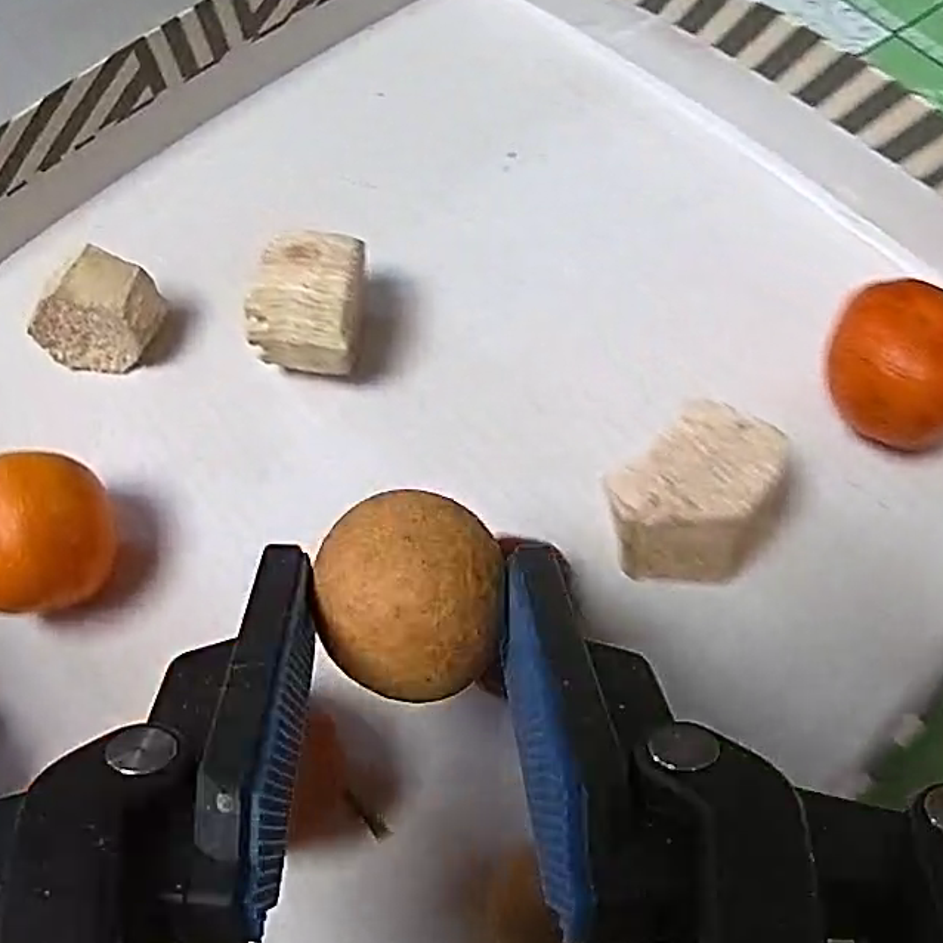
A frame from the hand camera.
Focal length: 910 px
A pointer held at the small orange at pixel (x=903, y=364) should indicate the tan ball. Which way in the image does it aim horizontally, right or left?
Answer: left
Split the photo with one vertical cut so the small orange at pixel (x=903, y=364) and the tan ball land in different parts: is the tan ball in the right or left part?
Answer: left
